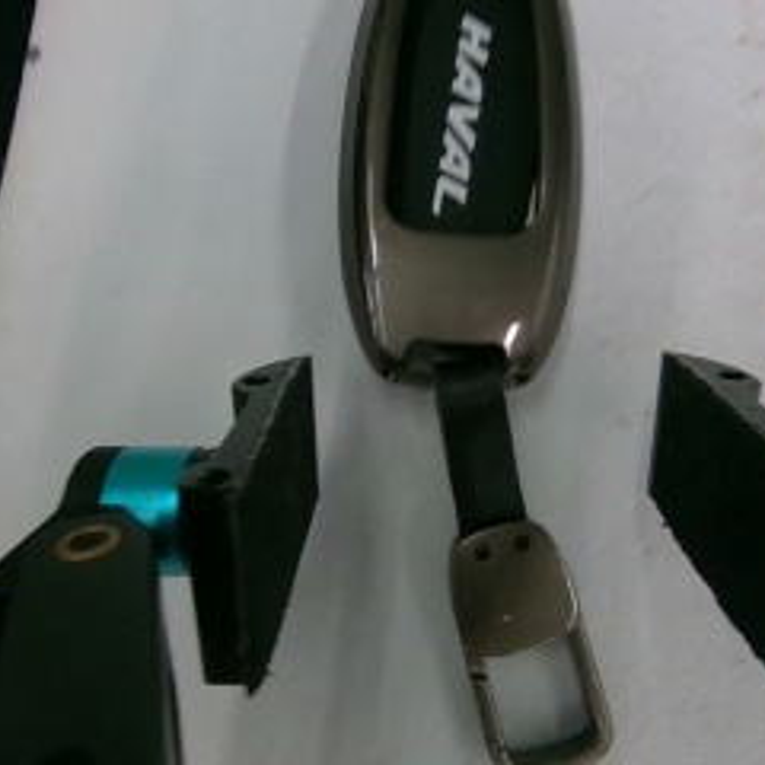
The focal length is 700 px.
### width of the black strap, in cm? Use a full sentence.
In reality, the black strap is 1.1 cm wide.

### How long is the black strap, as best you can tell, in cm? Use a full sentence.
At full length, the black strap measures close to 3.0 cm.

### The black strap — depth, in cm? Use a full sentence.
By my estimate, the black strap is 11.5 cm from the camera.

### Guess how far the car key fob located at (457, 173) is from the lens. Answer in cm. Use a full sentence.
The distance from the camera to the car key fob located at (457, 173) is 11.8 cm.

